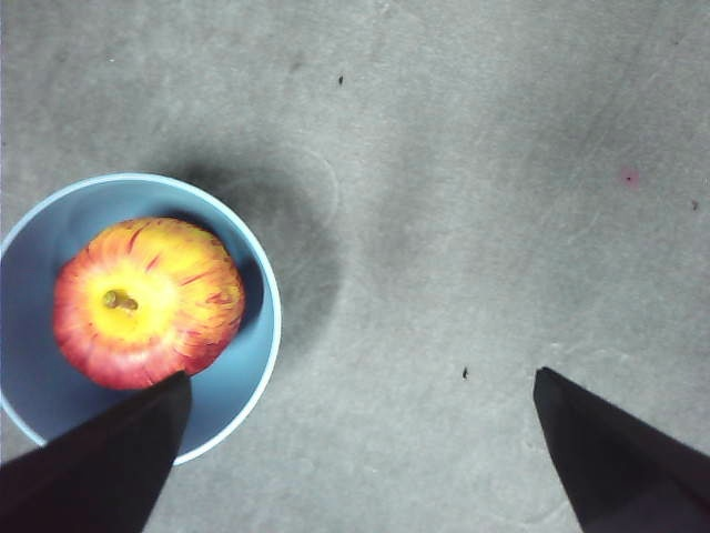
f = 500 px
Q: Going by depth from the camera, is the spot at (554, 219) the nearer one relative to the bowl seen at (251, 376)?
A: no
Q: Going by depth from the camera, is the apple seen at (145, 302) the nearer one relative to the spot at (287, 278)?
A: yes
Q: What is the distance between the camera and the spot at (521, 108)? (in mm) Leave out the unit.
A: 266
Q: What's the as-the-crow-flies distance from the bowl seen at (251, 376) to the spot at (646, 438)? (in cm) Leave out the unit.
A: 16.1
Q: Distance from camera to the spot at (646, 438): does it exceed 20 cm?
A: no
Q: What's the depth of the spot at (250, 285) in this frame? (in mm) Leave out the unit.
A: 245
